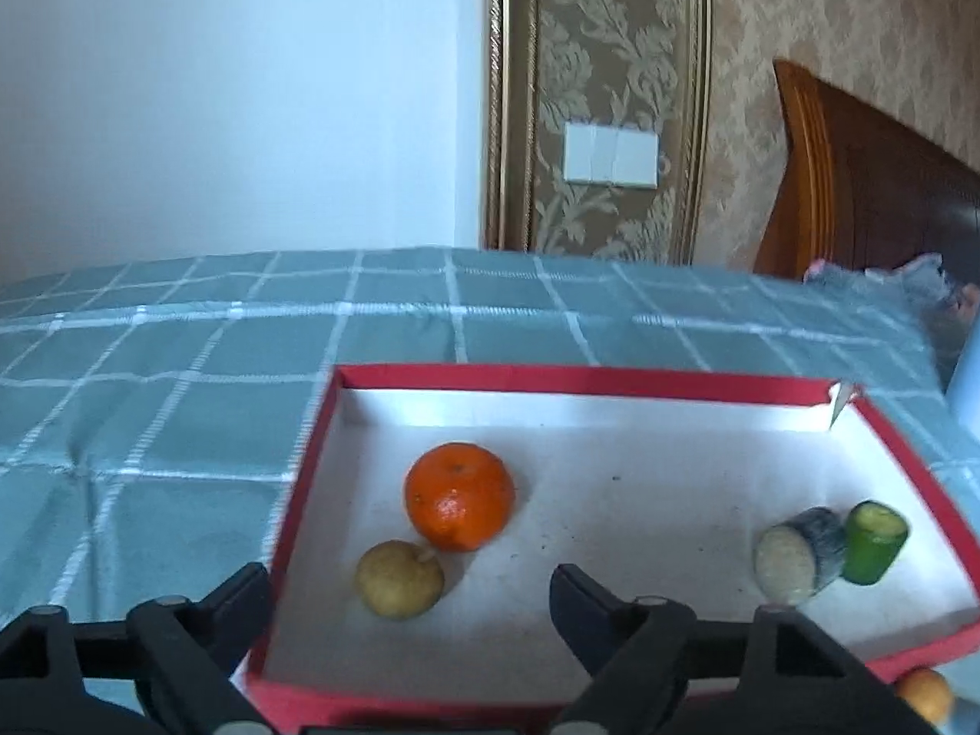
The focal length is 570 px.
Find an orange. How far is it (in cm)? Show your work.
Position in the image: (458, 489)
Edges: (414, 525), (504, 465)
Apparent size = √((504 - 414)² + (525 - 465)²) = 108 px
Real size ≈ 4.3 cm
Distance from the camera = focal length · real size / apparent size = 570 · 4.3 / 108 = 22.7 cm
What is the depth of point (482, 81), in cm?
66.2
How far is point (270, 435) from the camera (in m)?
0.30
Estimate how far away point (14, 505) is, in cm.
24.5
